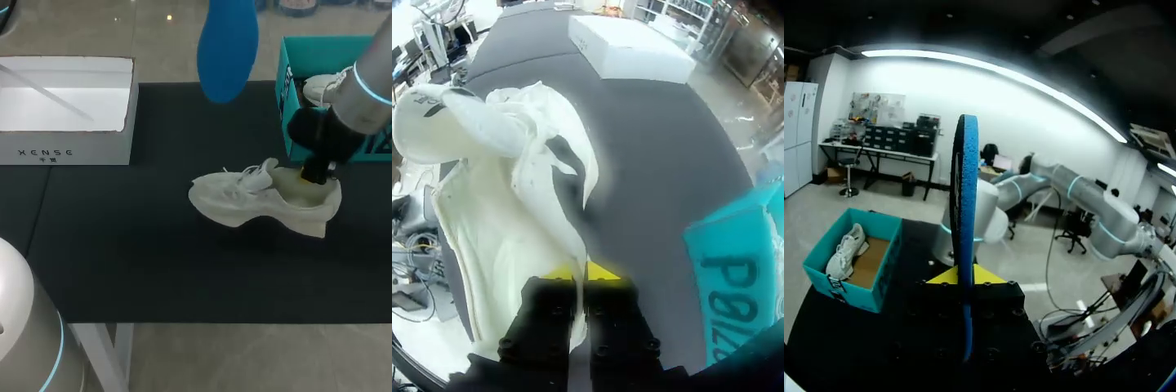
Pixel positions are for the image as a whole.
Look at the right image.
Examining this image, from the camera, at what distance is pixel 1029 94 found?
9.051 feet

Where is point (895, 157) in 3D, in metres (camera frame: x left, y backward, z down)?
(1.592, -2.939, -0.733)

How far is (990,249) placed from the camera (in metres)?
2.131

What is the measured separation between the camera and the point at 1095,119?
2734 millimetres

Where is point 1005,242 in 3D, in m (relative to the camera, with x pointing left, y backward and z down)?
(-0.372, -2.381, 0.654)

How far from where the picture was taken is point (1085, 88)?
2438mm

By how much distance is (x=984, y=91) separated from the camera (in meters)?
2.659

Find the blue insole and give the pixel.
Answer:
(965, 204)

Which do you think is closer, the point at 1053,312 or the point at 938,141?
the point at 1053,312

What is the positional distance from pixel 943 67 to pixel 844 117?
2162 millimetres

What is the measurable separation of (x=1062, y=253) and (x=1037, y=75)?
3002 mm

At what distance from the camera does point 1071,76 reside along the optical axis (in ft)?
7.649

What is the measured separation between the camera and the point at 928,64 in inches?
91.56

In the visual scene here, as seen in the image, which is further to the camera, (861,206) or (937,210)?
(937,210)

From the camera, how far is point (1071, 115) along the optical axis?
2985mm

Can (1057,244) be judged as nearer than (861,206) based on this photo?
No

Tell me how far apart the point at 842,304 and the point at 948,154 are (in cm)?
288.6

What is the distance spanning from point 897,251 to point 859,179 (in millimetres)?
2990
